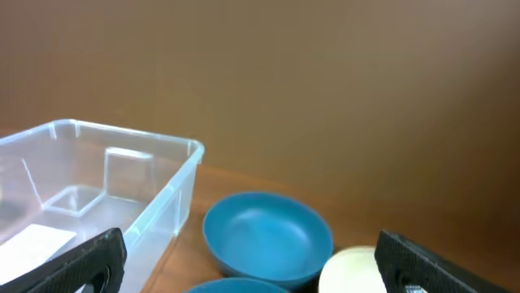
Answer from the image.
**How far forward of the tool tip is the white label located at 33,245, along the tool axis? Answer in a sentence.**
Along the gripper's pointing direction, the white label located at 33,245 lies ahead of the fingertips by 20.3 cm.

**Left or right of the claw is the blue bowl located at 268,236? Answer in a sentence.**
Horizontally, the blue bowl located at 268,236 is offset from the gripper to the right.

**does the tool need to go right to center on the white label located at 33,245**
No.

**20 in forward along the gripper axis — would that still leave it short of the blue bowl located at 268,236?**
No.

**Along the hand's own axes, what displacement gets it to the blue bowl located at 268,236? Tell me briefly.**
Move 1.7 cm right, 26.4 cm down and 28.1 cm forward.

